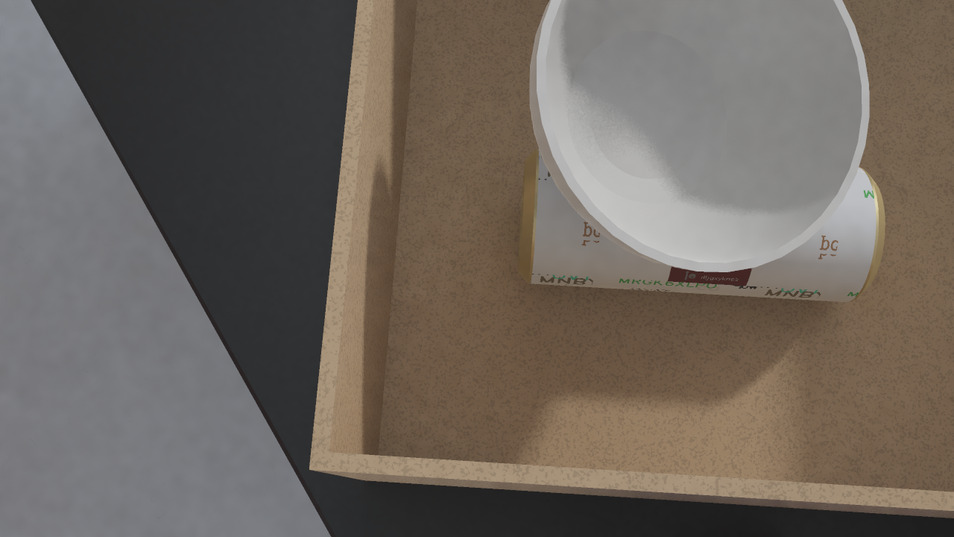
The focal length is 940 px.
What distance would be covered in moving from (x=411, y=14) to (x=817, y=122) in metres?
0.177

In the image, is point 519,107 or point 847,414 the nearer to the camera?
point 847,414

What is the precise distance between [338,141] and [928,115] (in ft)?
0.847

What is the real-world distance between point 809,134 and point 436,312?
0.161 m

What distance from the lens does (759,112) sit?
0.346 meters

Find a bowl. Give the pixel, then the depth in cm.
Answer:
(700, 122), 35.0 cm

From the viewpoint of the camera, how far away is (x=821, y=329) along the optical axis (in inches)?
15.28

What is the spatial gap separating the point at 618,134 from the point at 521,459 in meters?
0.134

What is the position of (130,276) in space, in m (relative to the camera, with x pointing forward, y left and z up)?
(1.309, 0.482, -0.011)

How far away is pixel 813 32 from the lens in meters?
0.326

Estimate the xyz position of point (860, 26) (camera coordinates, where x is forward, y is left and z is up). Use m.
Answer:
(0.421, -0.172, 0.108)

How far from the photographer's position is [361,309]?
30.8cm

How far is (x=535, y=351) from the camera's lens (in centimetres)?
38.7

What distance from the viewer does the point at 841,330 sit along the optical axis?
15.27 inches

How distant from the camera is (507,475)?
261mm

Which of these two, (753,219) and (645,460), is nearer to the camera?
(753,219)

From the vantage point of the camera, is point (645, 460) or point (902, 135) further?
point (902, 135)

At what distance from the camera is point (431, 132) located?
0.411 metres
